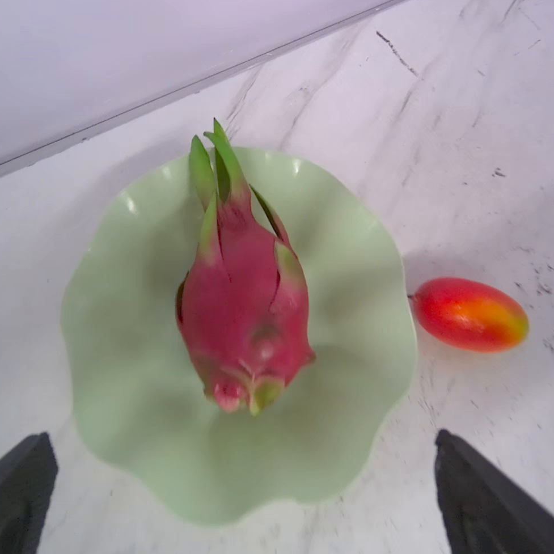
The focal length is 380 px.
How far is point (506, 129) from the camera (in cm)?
38.3
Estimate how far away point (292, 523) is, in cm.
25.3
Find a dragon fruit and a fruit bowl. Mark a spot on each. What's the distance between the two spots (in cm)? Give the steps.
Dragon fruit: pixel (242, 295), depth ≈ 22.1 cm
Fruit bowl: pixel (216, 462), depth ≈ 23.1 cm
Gap in the image plane ≈ 9.7 cm
Depth gap = 23.1 − 22.1 = 1.0 cm
Distance = √(gap in the image plane² + depth gap²) = √(9.7² + 1.0²) = 9.8 cm
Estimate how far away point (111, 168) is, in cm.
35.8
